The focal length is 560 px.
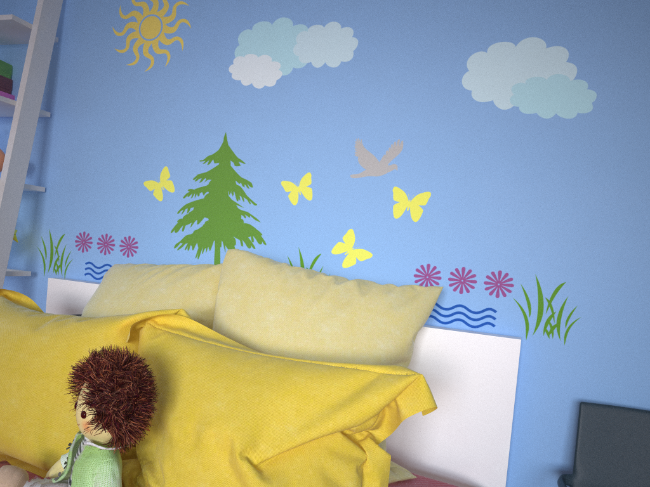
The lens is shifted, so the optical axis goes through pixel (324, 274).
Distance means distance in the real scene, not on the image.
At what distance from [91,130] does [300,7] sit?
0.85m

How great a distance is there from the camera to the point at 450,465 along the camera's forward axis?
4.88 feet

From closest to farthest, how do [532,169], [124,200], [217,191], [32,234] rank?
[532,169]
[217,191]
[124,200]
[32,234]

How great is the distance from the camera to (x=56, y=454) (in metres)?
1.14

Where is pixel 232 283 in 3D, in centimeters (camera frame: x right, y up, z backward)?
(-24, -2, -145)

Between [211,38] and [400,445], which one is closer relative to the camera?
[400,445]

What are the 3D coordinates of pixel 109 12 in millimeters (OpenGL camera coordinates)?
(-747, 909, -1947)

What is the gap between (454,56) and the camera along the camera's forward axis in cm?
156

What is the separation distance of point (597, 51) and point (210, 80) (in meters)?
1.14

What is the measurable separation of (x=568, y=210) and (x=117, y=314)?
48.0 inches

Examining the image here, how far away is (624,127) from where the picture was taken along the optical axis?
1423 millimetres

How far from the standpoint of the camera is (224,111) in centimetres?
180

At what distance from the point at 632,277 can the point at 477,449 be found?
0.59 meters

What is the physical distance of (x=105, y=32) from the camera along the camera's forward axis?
77.0 inches

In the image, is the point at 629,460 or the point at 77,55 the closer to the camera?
the point at 629,460

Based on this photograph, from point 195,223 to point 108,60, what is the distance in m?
0.67

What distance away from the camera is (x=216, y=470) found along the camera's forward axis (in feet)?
3.19

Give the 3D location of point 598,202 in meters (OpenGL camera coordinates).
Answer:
(0.70, 0.18, -1.44)

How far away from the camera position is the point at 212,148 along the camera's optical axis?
5.96ft

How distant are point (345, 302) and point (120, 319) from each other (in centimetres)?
52

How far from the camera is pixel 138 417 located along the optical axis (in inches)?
38.2

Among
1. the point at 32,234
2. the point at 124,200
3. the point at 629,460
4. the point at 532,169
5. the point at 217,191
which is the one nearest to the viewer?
the point at 629,460

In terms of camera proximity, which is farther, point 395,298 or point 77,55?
point 77,55
